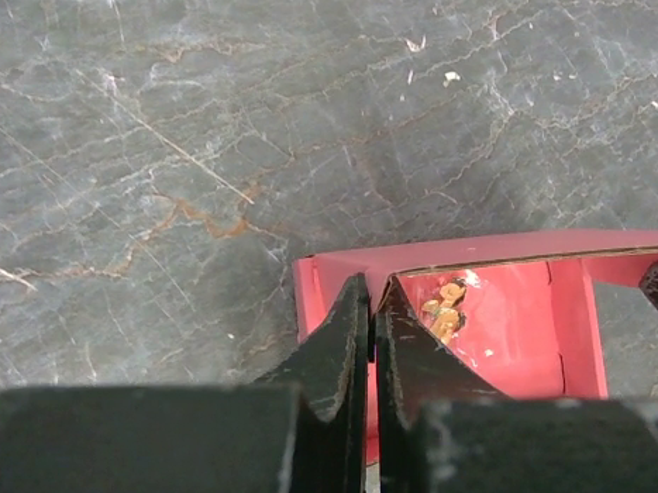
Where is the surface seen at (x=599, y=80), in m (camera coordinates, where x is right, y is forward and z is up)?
(0.154, 0.297, 0.094)

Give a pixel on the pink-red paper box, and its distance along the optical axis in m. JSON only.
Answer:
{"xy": [522, 326], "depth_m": 0.255}

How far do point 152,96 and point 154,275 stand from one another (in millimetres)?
78

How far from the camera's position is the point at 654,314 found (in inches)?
10.89

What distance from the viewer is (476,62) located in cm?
28.2

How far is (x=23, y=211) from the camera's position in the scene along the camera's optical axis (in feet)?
0.74

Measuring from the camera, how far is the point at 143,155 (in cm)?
23.8

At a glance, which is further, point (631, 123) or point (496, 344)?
point (631, 123)

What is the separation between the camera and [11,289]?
219 millimetres

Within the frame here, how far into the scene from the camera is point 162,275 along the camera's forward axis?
9.10 inches

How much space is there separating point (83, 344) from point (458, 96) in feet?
0.67

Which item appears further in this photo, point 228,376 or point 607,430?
point 228,376

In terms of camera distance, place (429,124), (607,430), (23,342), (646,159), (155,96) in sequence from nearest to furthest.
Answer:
(607,430) → (23,342) → (155,96) → (429,124) → (646,159)

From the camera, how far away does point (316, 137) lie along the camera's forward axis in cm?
25.5

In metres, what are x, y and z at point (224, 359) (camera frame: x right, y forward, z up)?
(-0.041, 0.230, -0.046)

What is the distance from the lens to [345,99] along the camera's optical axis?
0.860 ft

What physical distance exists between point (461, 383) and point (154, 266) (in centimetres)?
17.5

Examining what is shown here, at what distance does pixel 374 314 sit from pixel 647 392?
0.22 meters
